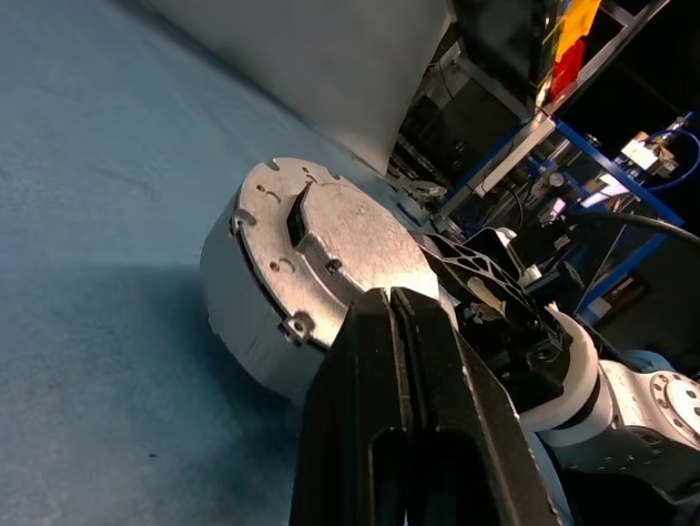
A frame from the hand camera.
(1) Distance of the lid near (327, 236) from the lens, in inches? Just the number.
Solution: 5.1
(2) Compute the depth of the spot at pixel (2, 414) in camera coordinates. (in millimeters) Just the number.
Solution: 88
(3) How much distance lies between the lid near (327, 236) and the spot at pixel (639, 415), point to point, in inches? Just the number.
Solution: 7.9
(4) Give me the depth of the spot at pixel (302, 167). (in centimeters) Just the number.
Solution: 16.9
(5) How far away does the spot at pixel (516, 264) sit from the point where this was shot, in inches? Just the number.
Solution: 9.1
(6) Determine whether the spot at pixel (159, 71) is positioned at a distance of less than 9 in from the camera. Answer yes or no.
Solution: No.
